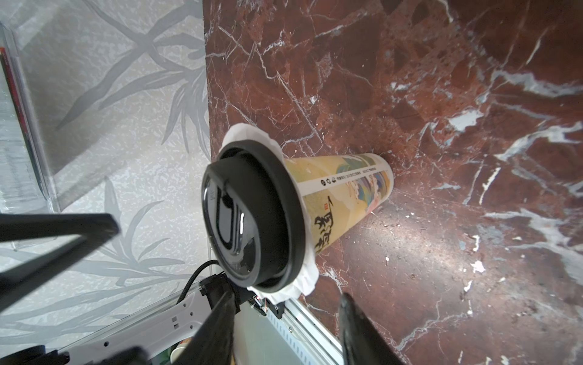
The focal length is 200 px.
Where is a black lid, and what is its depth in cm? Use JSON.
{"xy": [252, 207], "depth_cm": 9.6}
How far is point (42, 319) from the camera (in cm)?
51.4
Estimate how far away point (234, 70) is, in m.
0.43
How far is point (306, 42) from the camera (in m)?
0.28
